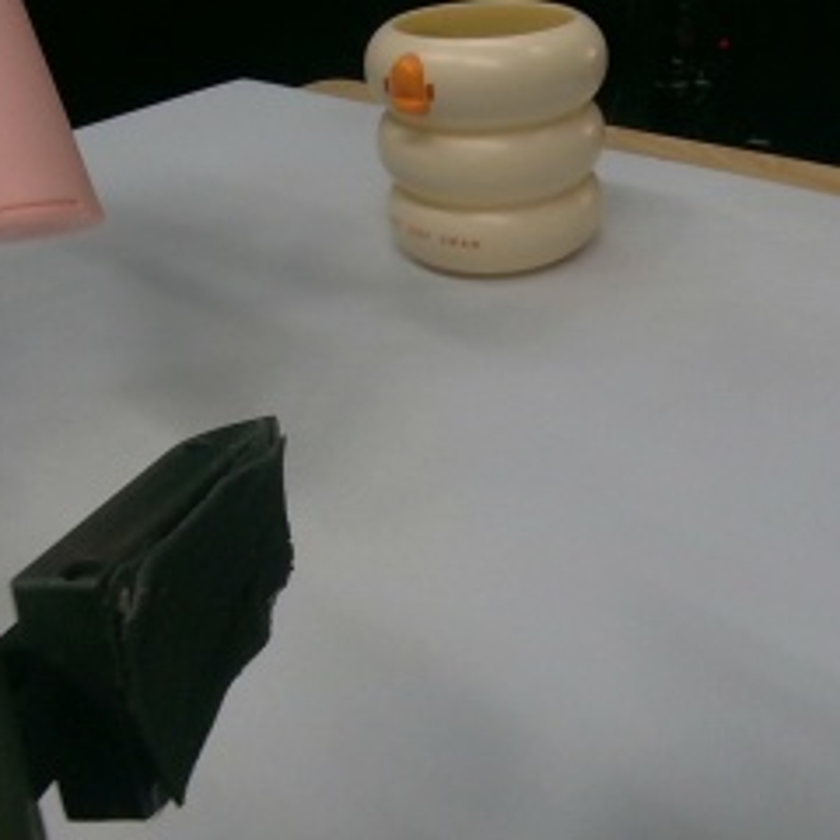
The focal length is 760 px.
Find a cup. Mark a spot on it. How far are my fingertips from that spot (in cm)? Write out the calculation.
Where the fingertips would meet: at (580, 463), depth: about 11.2 cm
Cup: at (488, 68), depth: about 28.6 cm
Forward = object depth - fingertip depth = 28.6 - 11.2 = 17.4 cm
Right of the fingertips: about -2.1 cm
Down from the fingertips: about -13.9 cm
Distance = sqrt(forward^2 + right^2 + down^2) = sqrt(17.4^2 + (-2.1)^2 + (-13.9)^2) = 22.4 cm
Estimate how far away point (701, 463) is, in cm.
24.1
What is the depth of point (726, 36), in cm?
172.2
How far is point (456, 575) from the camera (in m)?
0.210
